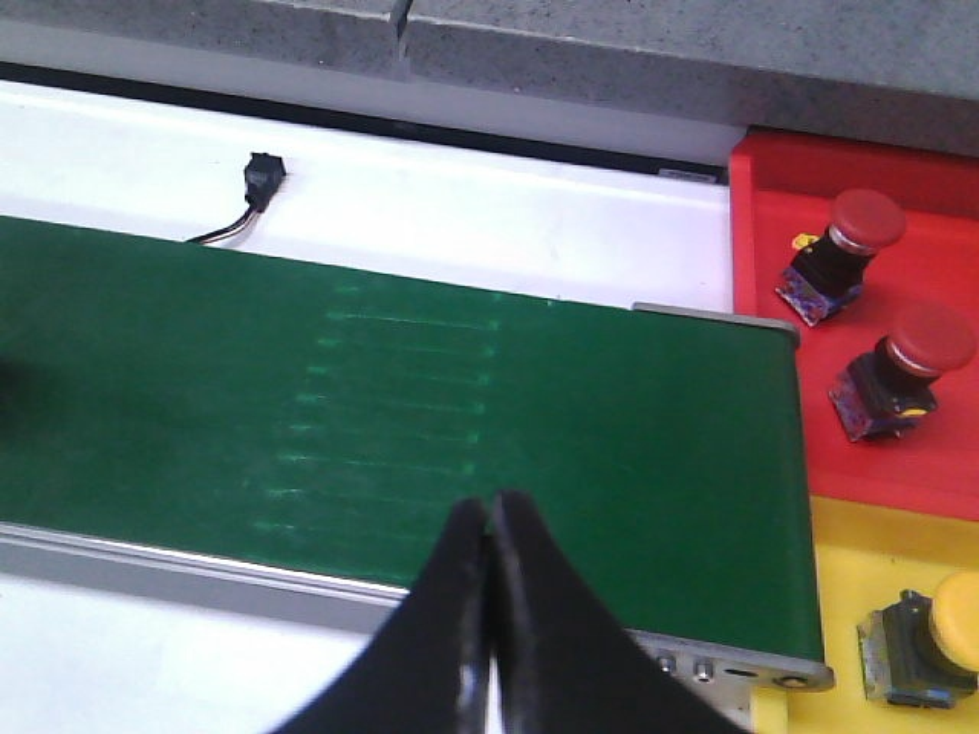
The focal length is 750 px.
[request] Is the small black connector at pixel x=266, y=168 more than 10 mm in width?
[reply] yes
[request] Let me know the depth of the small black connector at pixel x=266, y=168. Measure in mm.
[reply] 484 mm
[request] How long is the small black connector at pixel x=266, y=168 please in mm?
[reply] 34 mm
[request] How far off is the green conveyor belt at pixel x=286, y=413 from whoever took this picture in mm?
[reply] 319 mm
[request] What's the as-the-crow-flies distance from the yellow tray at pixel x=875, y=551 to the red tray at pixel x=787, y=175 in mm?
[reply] 245 mm
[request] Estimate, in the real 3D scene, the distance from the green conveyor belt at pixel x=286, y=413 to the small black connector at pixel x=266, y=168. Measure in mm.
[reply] 226 mm
